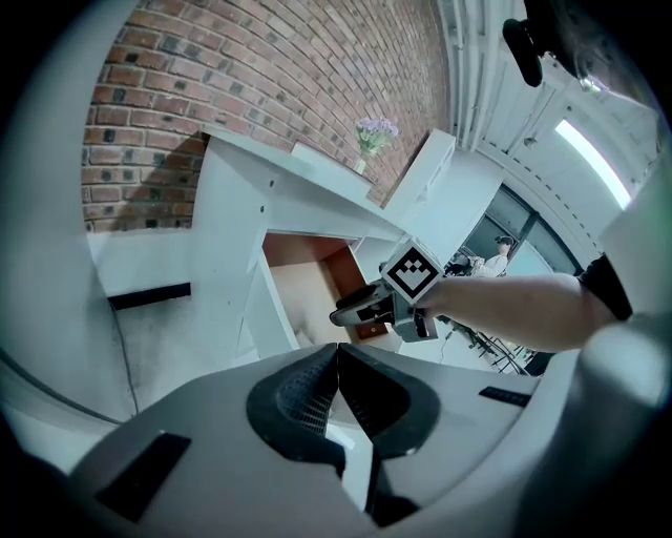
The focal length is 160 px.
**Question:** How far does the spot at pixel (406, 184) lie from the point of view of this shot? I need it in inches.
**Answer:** The depth is 65.7 inches.

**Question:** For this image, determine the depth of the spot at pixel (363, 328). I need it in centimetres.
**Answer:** Roughly 45.4 centimetres from the viewpoint.

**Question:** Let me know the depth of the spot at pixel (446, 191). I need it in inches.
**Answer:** The spot at pixel (446, 191) sits about 95.7 inches away.

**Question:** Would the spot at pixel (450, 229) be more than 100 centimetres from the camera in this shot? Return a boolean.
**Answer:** true

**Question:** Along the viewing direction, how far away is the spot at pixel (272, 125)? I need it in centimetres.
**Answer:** It's roughly 53.0 centimetres from the lens.

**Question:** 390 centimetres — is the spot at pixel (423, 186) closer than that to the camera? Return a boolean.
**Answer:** true

